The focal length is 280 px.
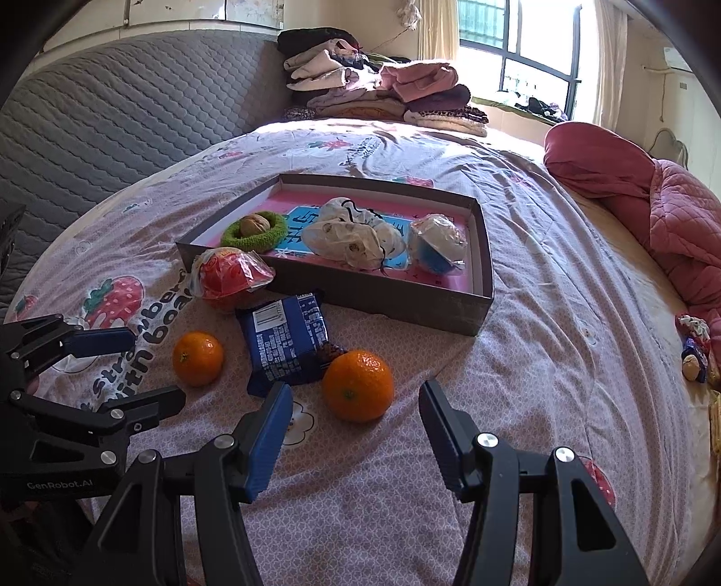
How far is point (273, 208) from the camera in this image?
35.3 cm

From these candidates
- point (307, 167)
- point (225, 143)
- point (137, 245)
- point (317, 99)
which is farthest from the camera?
point (317, 99)

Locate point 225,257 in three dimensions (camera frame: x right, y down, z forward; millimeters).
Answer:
(-94, -41, 177)

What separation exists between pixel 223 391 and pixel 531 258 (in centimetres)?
34.5

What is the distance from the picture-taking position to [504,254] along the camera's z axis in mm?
288

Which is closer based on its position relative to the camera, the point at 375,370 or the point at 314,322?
the point at 375,370

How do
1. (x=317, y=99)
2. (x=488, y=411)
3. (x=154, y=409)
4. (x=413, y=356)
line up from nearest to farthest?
(x=154, y=409), (x=488, y=411), (x=413, y=356), (x=317, y=99)

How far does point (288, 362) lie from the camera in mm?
157

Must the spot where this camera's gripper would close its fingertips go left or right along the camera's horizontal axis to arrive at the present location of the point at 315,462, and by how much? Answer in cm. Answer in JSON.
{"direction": "left", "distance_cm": 2.5}

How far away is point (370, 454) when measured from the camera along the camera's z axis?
0.465 feet

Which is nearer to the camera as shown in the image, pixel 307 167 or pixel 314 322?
pixel 314 322

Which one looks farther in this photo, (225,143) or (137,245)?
(225,143)

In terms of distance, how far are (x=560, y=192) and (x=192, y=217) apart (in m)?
0.719

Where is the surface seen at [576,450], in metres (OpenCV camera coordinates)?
(0.147, 0.090, 0.125)

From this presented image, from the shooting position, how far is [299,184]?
0.392 metres

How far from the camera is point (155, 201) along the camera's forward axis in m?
0.402

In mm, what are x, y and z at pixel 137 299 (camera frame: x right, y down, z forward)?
(-227, -17, 218)

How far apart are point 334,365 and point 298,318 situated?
4.3cm

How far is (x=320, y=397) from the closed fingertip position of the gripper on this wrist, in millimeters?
45

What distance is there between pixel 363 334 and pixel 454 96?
124.3 cm

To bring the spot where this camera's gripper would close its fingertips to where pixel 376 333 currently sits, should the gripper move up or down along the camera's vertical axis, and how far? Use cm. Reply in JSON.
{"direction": "up", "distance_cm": 2.3}

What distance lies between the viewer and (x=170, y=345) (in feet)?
0.609

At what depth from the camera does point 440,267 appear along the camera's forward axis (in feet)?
0.699

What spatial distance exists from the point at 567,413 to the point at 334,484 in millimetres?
165

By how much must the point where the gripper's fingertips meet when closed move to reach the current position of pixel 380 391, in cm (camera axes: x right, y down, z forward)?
(1.1, 0.4, 1.2)

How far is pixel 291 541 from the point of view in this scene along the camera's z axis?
0.104 metres

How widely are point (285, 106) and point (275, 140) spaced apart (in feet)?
2.350
